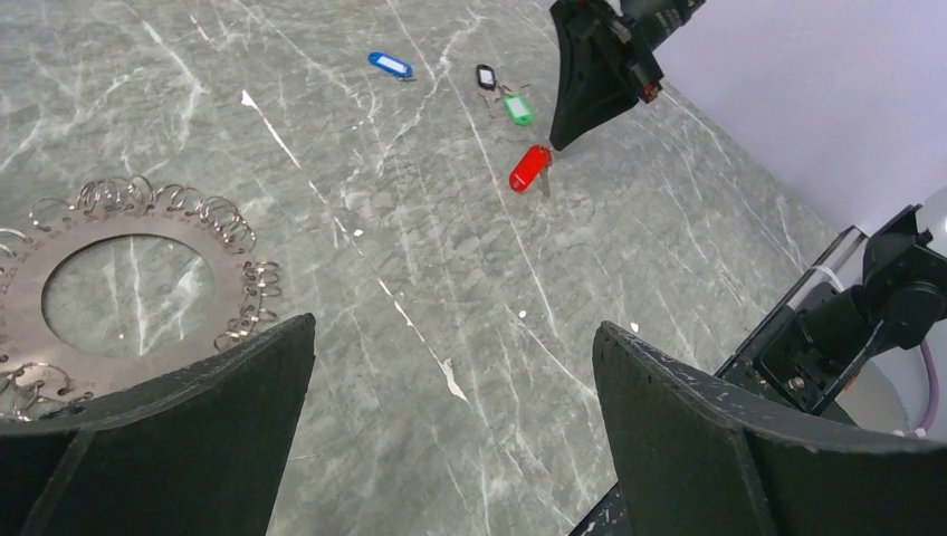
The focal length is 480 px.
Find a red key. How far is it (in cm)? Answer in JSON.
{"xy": [537, 156], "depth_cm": 44.8}
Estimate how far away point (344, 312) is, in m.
0.33
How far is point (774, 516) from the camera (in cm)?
6.1
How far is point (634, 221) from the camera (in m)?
0.50
